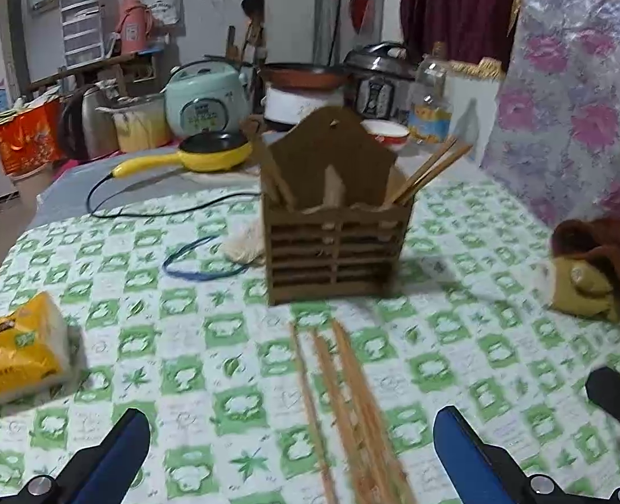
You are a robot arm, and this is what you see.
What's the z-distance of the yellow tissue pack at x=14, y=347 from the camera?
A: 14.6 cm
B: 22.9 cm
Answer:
B
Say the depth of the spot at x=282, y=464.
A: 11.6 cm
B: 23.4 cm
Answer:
B
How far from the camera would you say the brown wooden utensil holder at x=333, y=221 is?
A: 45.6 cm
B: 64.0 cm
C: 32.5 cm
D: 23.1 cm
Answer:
C
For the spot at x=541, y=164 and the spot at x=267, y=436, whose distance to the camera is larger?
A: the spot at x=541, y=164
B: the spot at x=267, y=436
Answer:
A
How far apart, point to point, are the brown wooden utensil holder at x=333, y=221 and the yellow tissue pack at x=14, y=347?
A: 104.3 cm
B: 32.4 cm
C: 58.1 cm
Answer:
B
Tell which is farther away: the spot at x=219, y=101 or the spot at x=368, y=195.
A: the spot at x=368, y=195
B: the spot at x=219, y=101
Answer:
B
